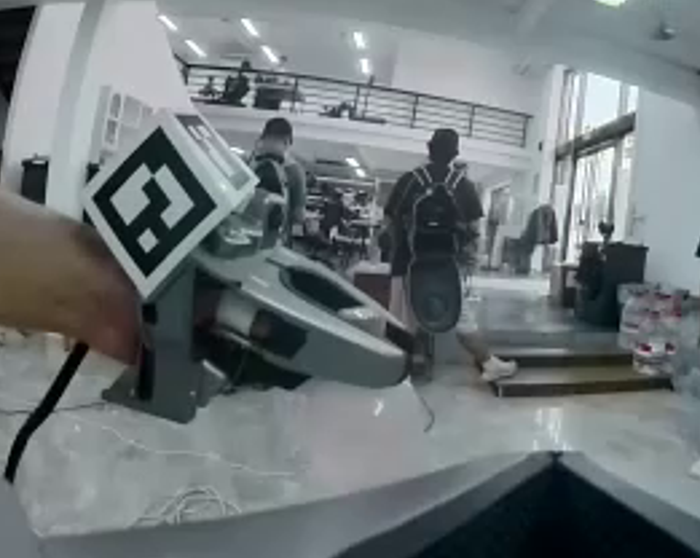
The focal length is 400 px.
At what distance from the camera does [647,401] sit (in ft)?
7.225

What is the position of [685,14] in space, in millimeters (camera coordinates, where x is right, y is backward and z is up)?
(2076, -1799, 1912)

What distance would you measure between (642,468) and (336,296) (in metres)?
2.039

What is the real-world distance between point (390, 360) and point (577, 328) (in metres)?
3.572

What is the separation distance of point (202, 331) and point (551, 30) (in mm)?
3461

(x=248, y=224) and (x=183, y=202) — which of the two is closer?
(x=183, y=202)

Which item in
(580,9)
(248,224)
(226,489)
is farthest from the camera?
(580,9)

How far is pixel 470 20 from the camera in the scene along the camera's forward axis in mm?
2723

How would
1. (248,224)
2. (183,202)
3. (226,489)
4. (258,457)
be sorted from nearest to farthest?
1. (183,202)
2. (248,224)
3. (226,489)
4. (258,457)

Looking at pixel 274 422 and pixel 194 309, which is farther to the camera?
pixel 274 422

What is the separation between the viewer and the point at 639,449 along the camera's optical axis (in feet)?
5.497

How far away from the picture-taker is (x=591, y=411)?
2.176 m

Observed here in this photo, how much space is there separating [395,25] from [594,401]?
3.100 metres

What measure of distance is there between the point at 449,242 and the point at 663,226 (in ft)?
8.343

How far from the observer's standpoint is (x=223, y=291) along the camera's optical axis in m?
0.228

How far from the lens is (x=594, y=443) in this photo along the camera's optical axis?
1.821 metres

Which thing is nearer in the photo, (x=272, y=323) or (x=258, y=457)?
(x=272, y=323)

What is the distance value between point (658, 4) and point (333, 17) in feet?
7.777

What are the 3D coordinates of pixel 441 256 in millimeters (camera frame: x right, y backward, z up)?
(507, -2336, 131)

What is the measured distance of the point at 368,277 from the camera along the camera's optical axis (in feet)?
9.170

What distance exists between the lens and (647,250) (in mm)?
3049

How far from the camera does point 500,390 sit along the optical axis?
99.51 inches

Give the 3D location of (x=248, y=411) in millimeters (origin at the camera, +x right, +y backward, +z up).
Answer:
(-598, -2437, -727)
